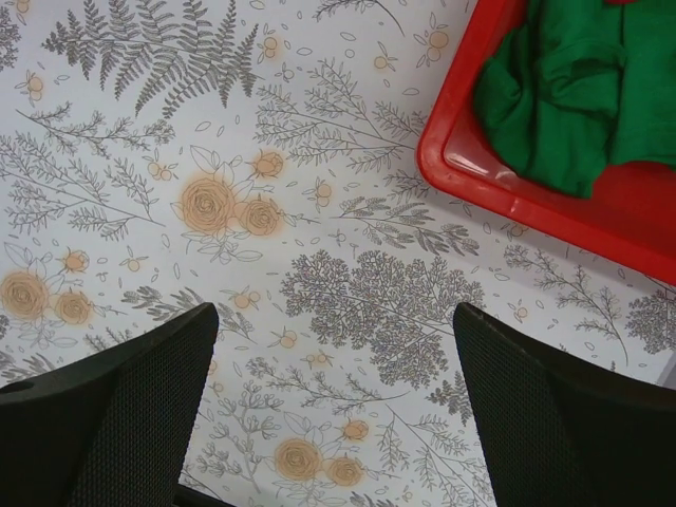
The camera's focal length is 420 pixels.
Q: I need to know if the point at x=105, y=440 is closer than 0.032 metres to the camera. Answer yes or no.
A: No
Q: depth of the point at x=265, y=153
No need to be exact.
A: Roughly 30 centimetres
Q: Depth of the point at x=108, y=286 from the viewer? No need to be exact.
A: Roughly 33 centimetres
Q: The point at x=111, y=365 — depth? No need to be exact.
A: Roughly 9 centimetres
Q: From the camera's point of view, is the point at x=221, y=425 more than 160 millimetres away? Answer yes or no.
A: Yes
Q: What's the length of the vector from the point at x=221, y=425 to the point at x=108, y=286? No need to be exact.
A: Roughly 14 centimetres
